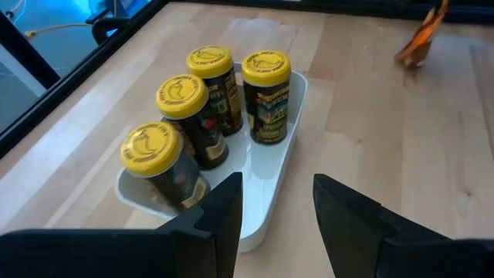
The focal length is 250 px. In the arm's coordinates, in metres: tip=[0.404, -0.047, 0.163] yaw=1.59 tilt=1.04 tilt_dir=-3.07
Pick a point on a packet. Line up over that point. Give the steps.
Packet: pixel (421, 38)
Spot straight below the gripper: (275, 270)
Offset right in the image ≈ 0.224 m
Offset up in the image ≈ 0.281 m
Image right, in the arm's axes = (cos(yaw), sin(yaw)) = (cos(1.59), sin(1.59)) = (-0.019, 1.000)
Image up, in the arm's axes = (-sin(yaw), cos(yaw)) = (-1.000, -0.019)
Move = offset right × image right + offset up × image up = 0.224 × (-0.019, 1.000) + 0.281 × (-1.000, -0.019) = (-0.285, 0.219) m
New position = tip + move = (0.404, -0.047) + (-0.285, 0.219) = (0.119, 0.172) m
Length of the move = √((-0.285)² + 0.219²) = 0.359 m
Lined up already (within 0.02 m)? 0.359 ≥ 0.02, so no
